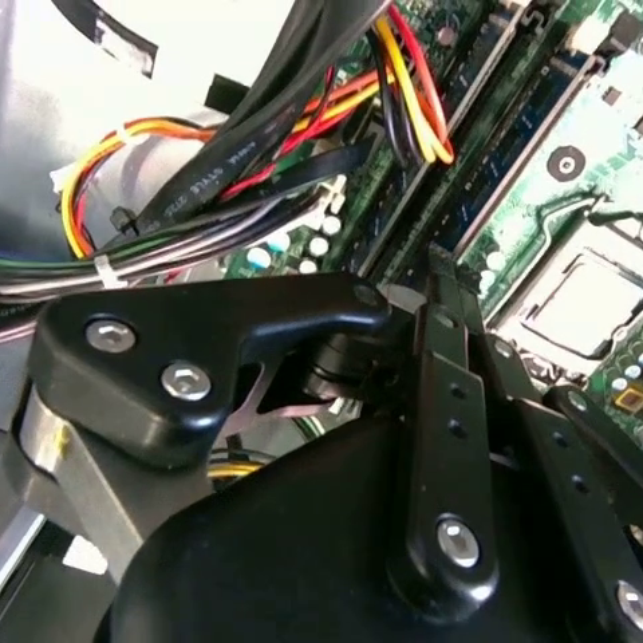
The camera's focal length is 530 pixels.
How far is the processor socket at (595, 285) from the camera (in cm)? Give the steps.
Real size ≈ 5.4 cm
Edge pixels: (530, 351), (638, 242)
Size in the image = sqrt((638 - 530)^2 + (351 - 242)^2) = 153 px
Distance = focal length * real size / size in the image = 530 * 5.4 / 153 = 18.7 cm
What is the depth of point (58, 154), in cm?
18.4
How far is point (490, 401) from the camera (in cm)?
10.9
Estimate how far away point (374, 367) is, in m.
0.112
